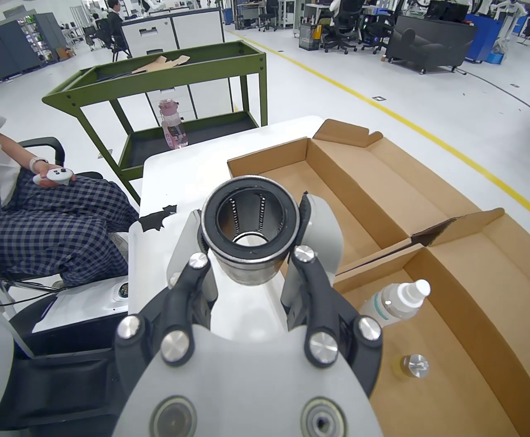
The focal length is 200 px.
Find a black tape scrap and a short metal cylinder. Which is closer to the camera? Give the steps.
Black tape scrap: pixel (160, 217), depth: about 33.2 cm
Short metal cylinder: pixel (415, 365), depth: about 20.3 cm
Depths: 20.3 < 33.2
Closer to the camera: short metal cylinder
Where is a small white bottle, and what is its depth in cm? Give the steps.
Pixel: (393, 300)
Edge pixels: (390, 284), (401, 320)
Span in the image = sqrt((401 - 390)^2 + (320 - 284)^2) = 38 px
Physical span: about 3.8 cm
Depth = focal length * physical span / span in the image = 200 * 3.8 / 38 = 20.0 cm
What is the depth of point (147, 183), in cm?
53.9
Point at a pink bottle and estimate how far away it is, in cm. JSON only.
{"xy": [173, 124], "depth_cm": 89.6}
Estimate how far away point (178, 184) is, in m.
0.524
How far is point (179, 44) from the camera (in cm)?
136.2
